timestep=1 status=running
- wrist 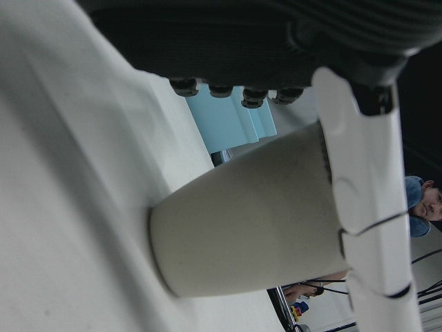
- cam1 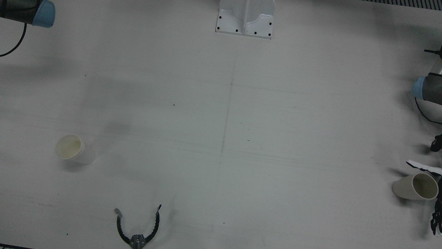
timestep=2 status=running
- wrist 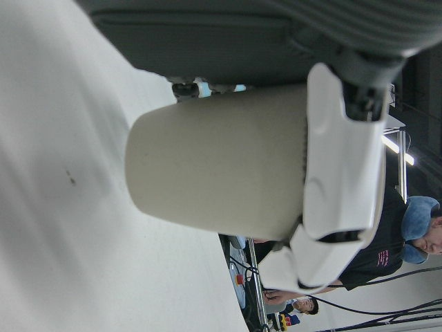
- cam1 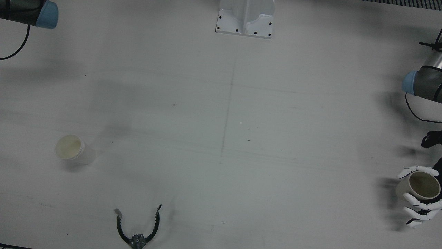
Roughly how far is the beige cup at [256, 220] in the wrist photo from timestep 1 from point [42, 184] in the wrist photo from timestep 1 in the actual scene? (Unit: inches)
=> The Euclidean distance from the beige cup at [256, 220] in the wrist photo from timestep 1 to point [42, 184] in the wrist photo from timestep 1 measures 3.3in.
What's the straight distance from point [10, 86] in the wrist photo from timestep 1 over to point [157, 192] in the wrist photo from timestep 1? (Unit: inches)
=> As the crow flies, point [10, 86] in the wrist photo from timestep 1 to point [157, 192] in the wrist photo from timestep 1 is 4.4in.
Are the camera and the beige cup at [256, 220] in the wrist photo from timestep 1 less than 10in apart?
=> yes
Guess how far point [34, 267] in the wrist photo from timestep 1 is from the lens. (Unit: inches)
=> The distance from the camera to point [34, 267] in the wrist photo from timestep 1 comes out to 3.2in.
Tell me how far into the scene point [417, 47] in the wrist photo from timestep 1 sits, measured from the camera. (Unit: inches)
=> Point [417, 47] in the wrist photo from timestep 1 sits 2.5in from the camera.
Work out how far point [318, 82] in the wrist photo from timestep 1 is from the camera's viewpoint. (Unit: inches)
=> The z-distance from the camera to point [318, 82] in the wrist photo from timestep 1 is 3.1in.
